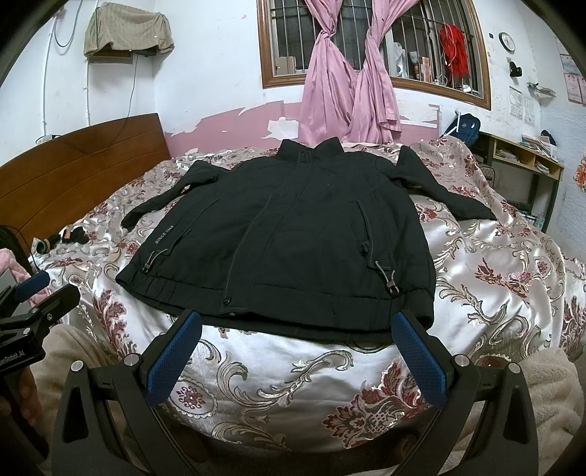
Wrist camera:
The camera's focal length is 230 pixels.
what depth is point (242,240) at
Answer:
32.2 cm
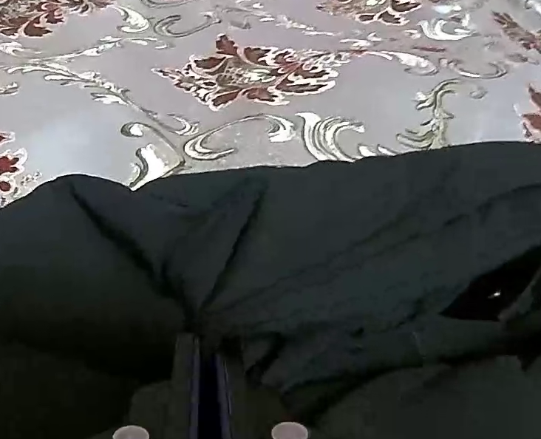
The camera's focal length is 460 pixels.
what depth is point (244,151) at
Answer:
27.3 cm
